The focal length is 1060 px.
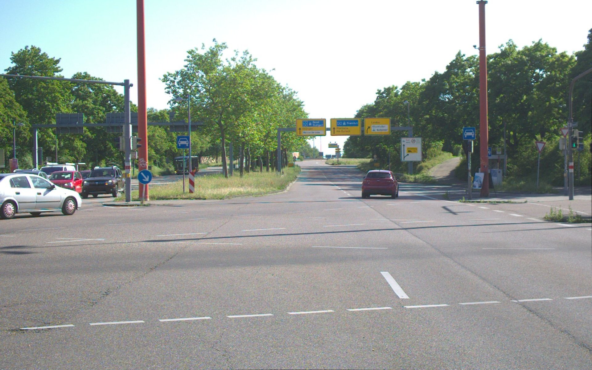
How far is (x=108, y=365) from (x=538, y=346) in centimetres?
379

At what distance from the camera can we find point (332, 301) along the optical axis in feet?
40.6

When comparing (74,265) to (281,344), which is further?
(74,265)

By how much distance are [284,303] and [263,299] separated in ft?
1.32

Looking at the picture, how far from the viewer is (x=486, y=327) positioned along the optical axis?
34.6 ft

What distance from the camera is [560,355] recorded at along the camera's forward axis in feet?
29.3

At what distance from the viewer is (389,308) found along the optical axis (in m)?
11.8

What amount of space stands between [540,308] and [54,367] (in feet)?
19.3

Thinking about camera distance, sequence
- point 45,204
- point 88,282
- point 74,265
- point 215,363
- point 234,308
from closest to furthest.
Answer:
point 215,363 → point 234,308 → point 88,282 → point 74,265 → point 45,204

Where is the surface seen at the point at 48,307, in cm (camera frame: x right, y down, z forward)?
(-275, 140, 1185)

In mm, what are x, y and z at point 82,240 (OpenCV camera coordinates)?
(-4380, 1217, 21850)

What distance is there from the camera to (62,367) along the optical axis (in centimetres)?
841

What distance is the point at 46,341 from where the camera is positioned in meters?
9.59

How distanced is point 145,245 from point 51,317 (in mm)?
9039

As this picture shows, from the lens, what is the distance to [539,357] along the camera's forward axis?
28.9 ft

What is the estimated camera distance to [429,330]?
10.3m

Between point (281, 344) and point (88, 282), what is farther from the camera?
point (88, 282)

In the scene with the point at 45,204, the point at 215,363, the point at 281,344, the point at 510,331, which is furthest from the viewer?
the point at 45,204

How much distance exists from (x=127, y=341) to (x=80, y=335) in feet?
2.09

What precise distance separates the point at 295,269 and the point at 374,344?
21.2 ft

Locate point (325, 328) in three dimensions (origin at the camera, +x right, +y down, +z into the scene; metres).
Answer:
(0.30, 1.42, 10.23)

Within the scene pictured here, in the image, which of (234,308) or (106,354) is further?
(234,308)

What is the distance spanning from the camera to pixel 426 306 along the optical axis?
478 inches
